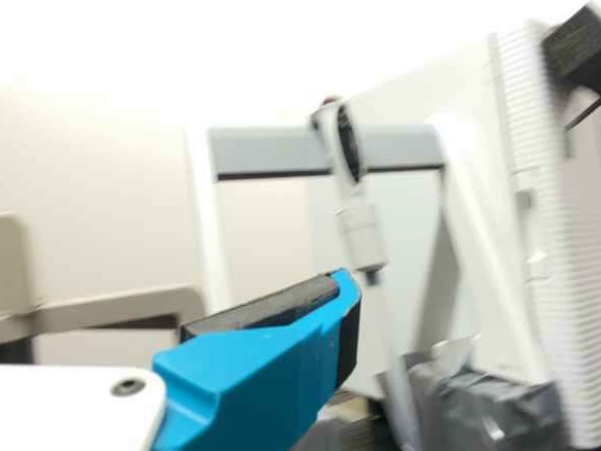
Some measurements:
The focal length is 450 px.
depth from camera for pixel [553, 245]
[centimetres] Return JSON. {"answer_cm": 45.3}
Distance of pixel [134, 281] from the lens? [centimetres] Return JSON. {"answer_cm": 101.2}
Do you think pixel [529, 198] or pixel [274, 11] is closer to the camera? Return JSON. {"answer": "pixel [529, 198]"}
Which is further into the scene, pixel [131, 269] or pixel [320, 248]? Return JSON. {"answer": "pixel [131, 269]"}
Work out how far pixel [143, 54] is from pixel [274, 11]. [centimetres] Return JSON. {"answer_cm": 35.7}
